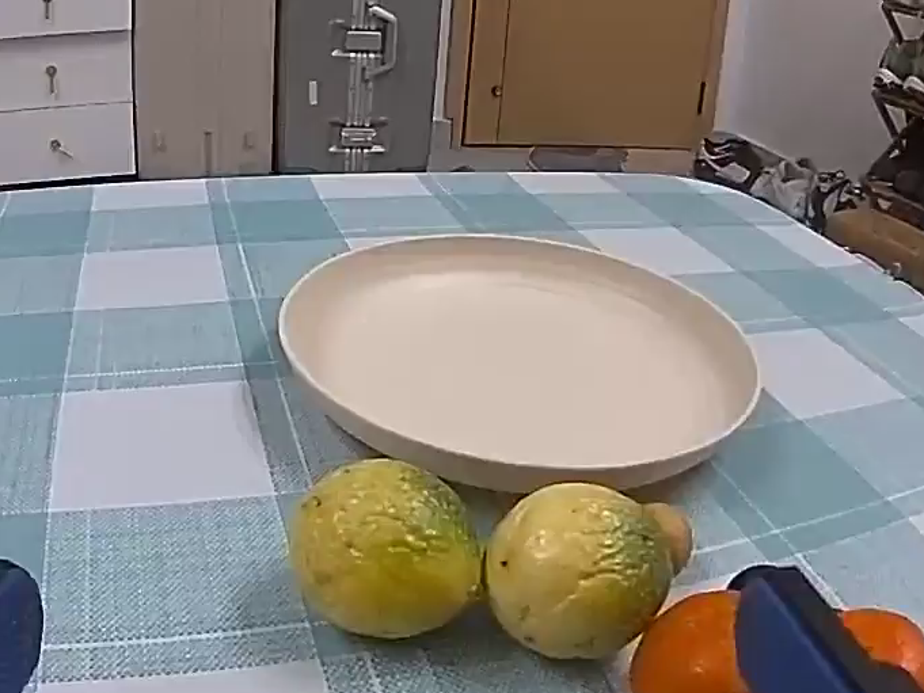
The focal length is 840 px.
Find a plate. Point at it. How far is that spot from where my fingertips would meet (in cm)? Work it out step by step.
Where the fingertips would meet: at (385, 544), depth ~ 13.1 cm
Plate: at (489, 361), depth ~ 33.2 cm
Forward = object depth - fingertip depth = 33.2 - 13.1 = 20.1 cm
Right of the fingertips ~ 4.1 cm
Down from the fingertips ~ -2.1 cm
Total distance = sqrt(forward**2 + right**2 + down**2) = sqrt(20.1**2 + 4.1**2 + (-2.1)**2) = 20.6 cm
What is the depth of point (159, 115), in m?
1.758
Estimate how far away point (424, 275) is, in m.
0.386
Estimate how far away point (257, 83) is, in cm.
175.7
